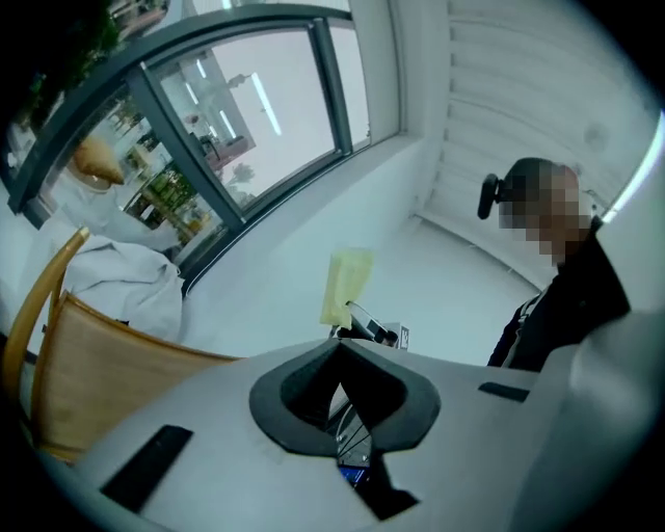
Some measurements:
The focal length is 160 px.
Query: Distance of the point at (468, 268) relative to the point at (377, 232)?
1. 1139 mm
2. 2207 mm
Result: 1
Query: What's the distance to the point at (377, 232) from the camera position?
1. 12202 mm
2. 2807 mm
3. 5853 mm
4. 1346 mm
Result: 4
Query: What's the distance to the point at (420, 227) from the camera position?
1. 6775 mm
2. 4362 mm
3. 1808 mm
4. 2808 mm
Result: 3
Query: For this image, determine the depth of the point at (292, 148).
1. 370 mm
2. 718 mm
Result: 2
